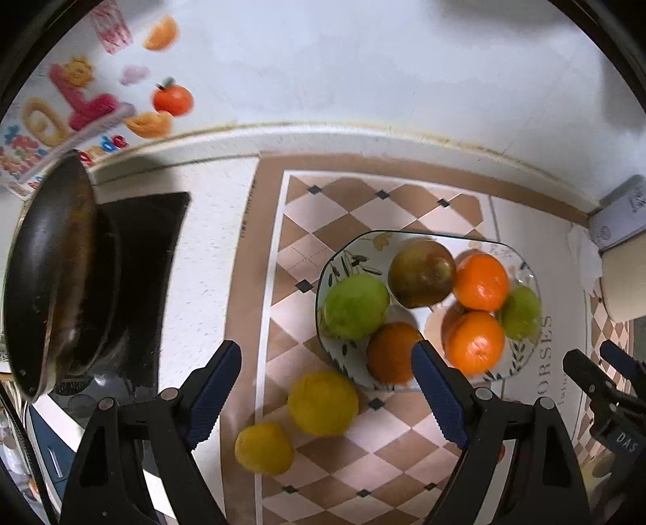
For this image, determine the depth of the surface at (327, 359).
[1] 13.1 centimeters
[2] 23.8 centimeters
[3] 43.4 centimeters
2
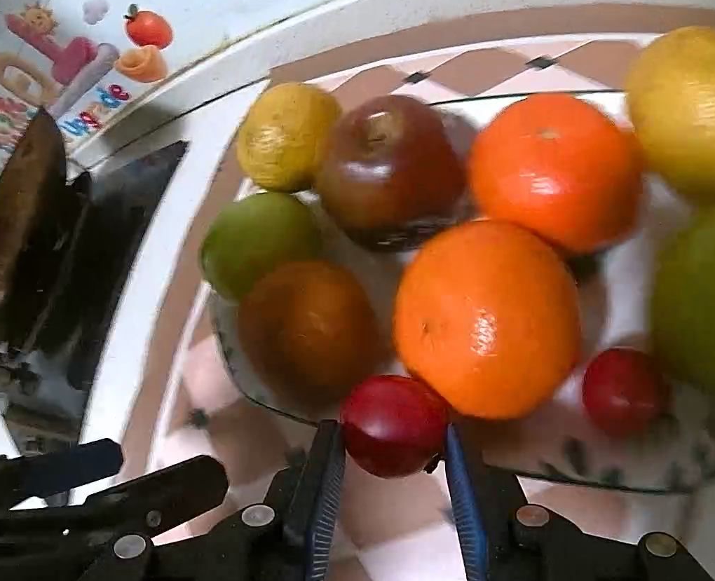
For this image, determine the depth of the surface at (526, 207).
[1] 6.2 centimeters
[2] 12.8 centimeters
2
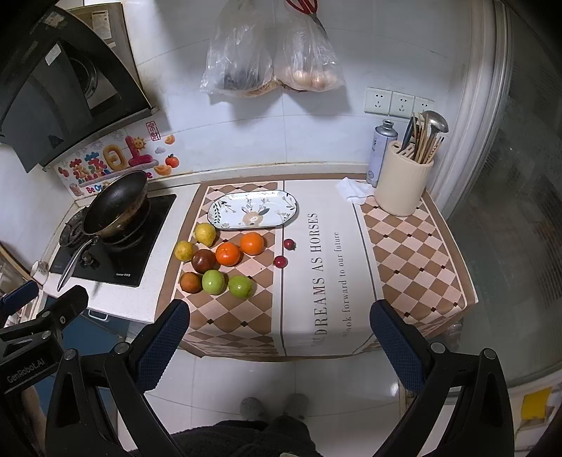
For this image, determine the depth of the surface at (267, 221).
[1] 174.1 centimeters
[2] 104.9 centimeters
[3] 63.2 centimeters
3
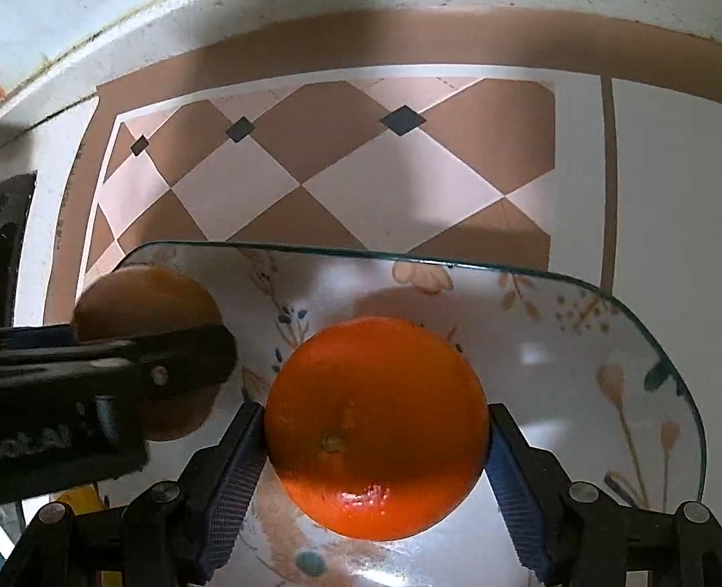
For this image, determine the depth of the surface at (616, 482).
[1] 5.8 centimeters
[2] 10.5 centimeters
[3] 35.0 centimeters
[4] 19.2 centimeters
2
